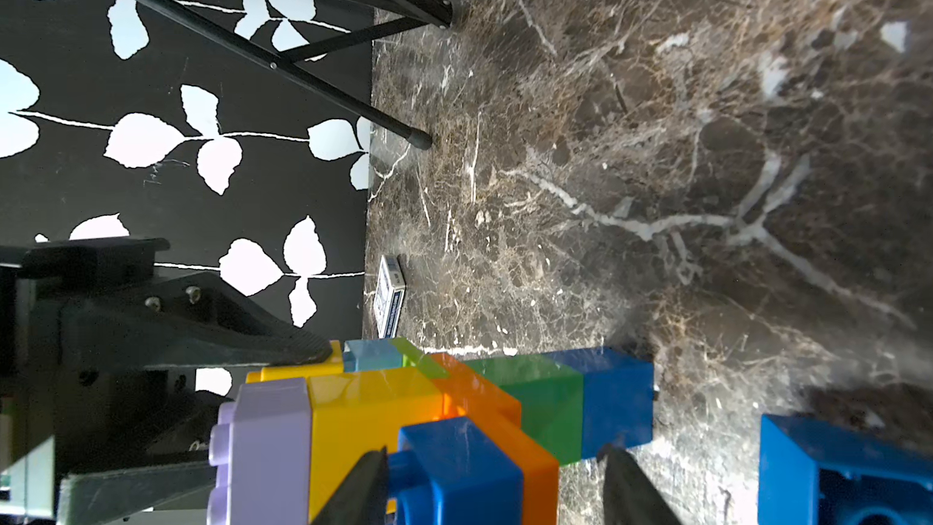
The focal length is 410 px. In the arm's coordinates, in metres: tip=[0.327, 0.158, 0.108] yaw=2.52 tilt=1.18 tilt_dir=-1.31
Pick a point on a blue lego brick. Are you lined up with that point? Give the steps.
Blue lego brick: pixel (865, 513)
Going straight down, the gripper lands at: (491, 467)
Offset right in the picture ≈ 0.038 m
Offset up in the picture ≈ -0.011 m
Picture right, in the arm's axes = (cos(yaw), sin(yaw)) = (cos(2.52), sin(2.52)) = (-0.813, 0.582)
Picture up, in the arm's axes = (-sin(yaw), cos(yaw)) = (-0.582, -0.813)
Move = offset right × picture right + offset up × picture up = 0.038 × (-0.813, 0.582) + (-0.011) × (-0.582, -0.813) = (-0.024, 0.031) m
New position = tip + move = (0.327, 0.158) + (-0.024, 0.031) = (0.303, 0.189) m
Length of the move = √((-0.024)² + 0.031²) = 0.039 m
Lined up (within 0.02 m)? 0.039 ≥ 0.02, so no
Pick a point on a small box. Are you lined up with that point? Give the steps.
Small box: pixel (391, 282)
Going straight down, the gripper lands at: (491, 467)
Offset right in the picture ≈ -0.428 m
Offset up in the picture ≈ 0.060 m
Picture right, in the arm's axes = (cos(yaw), sin(yaw)) = (cos(2.52), sin(2.52)) = (-0.813, 0.582)
Picture up, in the arm's axes = (-sin(yaw), cos(yaw)) = (-0.582, -0.813)
Move = offset right × picture right + offset up × picture up = -0.428 × (-0.813, 0.582) + 0.060 × (-0.582, -0.813) = (0.313, -0.298) m
New position = tip + move = (0.327, 0.158) + (0.313, -0.298) = (0.640, -0.140) m
Length of the move = √(0.313² + (-0.298)²) = 0.432 m
Lined up (within 0.02 m)? 0.432 ≥ 0.02, so no
